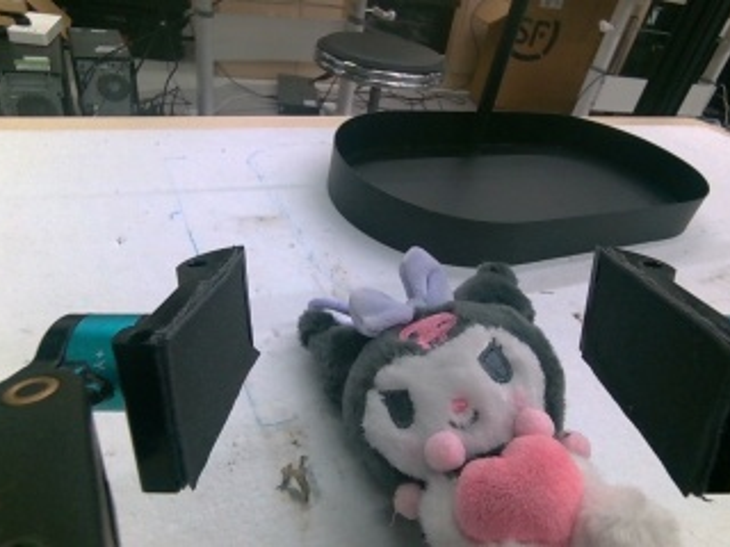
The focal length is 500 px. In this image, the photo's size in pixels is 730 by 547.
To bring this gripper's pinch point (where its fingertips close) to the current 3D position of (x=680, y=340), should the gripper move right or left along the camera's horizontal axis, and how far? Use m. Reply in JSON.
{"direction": "right", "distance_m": 0.038}

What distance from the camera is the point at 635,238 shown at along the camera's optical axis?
32.2cm

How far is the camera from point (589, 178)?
40.6 cm

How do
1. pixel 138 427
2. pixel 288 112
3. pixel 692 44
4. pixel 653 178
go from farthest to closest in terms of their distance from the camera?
pixel 288 112
pixel 692 44
pixel 653 178
pixel 138 427

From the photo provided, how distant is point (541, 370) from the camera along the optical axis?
13.0 centimetres

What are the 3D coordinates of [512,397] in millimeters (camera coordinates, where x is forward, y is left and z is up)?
(124, -37, -31)

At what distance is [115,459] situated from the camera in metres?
0.15

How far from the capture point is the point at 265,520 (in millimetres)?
147

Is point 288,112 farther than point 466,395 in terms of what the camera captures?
Yes

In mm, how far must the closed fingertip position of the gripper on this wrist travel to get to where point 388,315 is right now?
40

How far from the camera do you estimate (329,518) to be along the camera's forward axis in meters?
0.15

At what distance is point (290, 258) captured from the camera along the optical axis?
0.25m

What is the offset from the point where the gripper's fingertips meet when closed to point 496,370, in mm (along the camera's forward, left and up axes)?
(14, -22, -18)

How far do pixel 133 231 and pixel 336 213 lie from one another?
0.11 meters

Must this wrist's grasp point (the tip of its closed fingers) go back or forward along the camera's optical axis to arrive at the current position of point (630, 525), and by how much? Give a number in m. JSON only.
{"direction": "back", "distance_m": 0.029}

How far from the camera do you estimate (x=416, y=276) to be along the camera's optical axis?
16.3 centimetres

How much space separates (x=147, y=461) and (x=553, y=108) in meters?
2.74

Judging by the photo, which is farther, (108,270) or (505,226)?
(505,226)

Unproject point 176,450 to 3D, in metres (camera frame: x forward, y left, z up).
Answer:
(0.074, 0.028, -0.026)

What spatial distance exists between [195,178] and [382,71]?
35.25 inches

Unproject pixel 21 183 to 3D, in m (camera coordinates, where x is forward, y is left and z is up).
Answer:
(0.269, 0.185, 0.049)

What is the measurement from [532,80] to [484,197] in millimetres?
2407

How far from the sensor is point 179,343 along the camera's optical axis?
0.07 metres

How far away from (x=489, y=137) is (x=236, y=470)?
343mm

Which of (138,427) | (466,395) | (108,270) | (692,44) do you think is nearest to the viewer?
(138,427)

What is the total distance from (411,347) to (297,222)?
16.1cm

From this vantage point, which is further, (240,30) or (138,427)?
(240,30)
